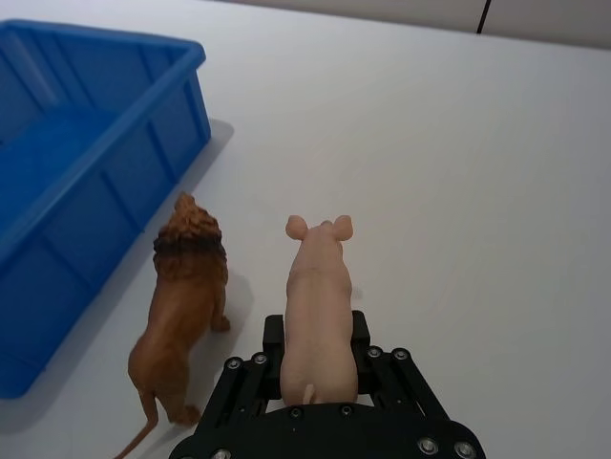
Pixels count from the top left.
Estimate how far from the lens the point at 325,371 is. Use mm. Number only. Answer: 136
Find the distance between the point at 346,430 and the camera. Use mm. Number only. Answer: 101
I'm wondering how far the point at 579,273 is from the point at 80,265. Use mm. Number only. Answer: 280
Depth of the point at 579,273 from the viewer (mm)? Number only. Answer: 216
